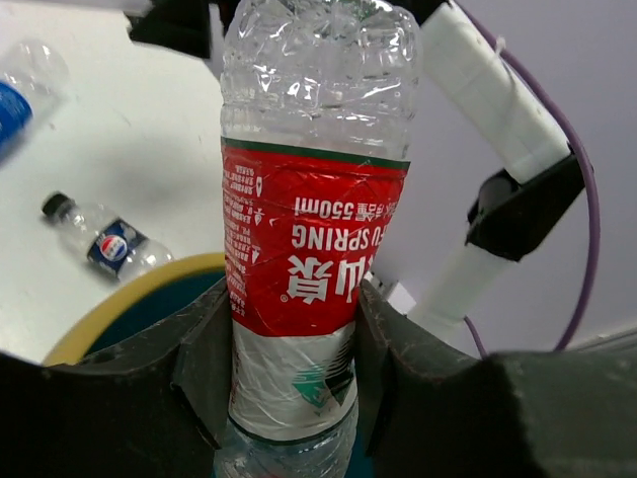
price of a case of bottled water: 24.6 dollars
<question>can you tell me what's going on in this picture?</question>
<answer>a black gripper is holding an upside-down plastic bottle with a red and white label, with a yellow-rimmed container behind it, other bottles lying on a white surface and part of a white and black robot arm in the background.</answer>
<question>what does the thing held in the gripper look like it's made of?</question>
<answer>clear plastic</answer>
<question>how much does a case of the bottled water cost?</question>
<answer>24.6 dollars</answer>
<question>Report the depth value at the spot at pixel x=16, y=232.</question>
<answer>From the lens, the spot at pixel x=16, y=232 is about 415 millimetres away.</answer>
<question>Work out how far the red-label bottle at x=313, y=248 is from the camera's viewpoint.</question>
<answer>In camera coordinates, the red-label bottle at x=313, y=248 has a depth of 106 millimetres.</answer>
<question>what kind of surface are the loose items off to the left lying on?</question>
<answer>they're lying on a plain white surface.</answer>
